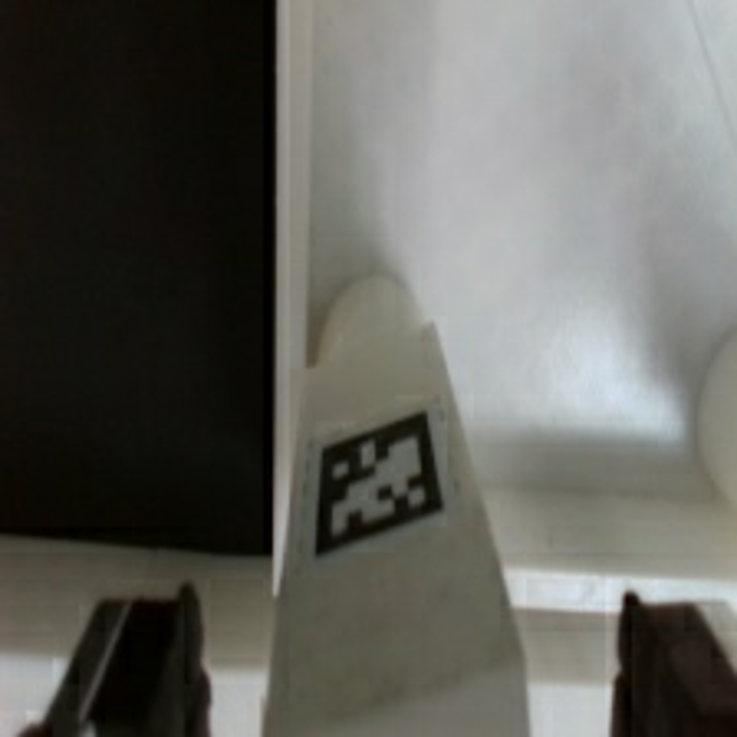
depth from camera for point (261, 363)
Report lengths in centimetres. Approximately 14.6 centimetres.
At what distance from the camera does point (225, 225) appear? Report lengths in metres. Approximately 0.138 metres.
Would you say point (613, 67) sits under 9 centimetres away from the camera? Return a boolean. False
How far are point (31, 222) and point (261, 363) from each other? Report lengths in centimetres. Approximately 6.2 centimetres.
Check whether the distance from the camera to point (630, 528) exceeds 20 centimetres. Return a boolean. False
